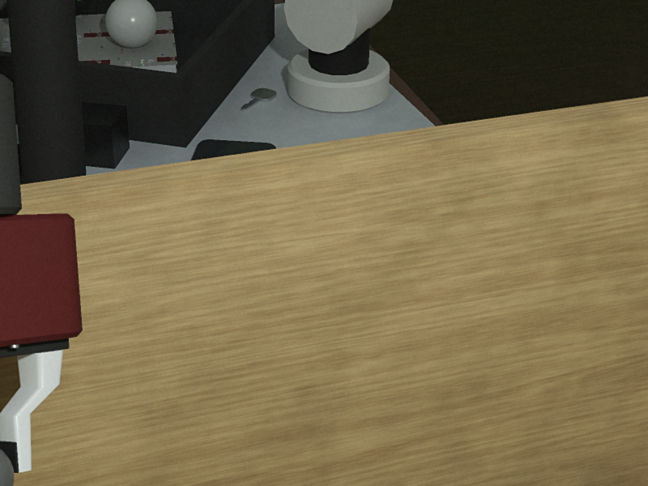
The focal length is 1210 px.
From the viewpoint of this photo, the ball near column 131, row 22 is 4.3 feet away.
Depth comparison of pixel column 22, row 350 and the key near column 259, row 96: the farther is the key near column 259, row 96.
Pixel column 335, row 106 lies at roughly 4.1 feet from the camera.
The camera depth at pixel column 428, row 73 is 10.7 feet.
